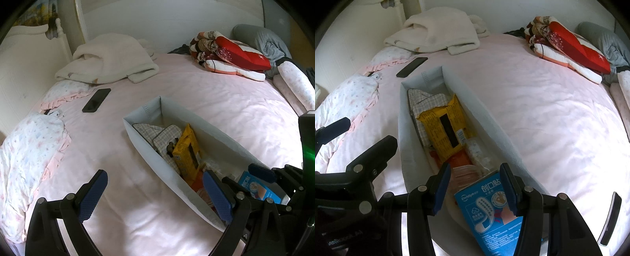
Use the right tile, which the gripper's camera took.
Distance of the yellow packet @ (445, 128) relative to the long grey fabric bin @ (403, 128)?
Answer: 6.2 centimetres
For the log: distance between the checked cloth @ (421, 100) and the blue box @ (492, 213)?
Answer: 20.0 centimetres
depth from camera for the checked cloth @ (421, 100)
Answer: 19.4 centimetres
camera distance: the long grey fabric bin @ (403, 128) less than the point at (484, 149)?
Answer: yep
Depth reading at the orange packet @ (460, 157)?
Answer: 19.8 centimetres
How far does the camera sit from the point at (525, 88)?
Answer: 31.3 centimetres
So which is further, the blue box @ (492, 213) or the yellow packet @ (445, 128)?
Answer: the yellow packet
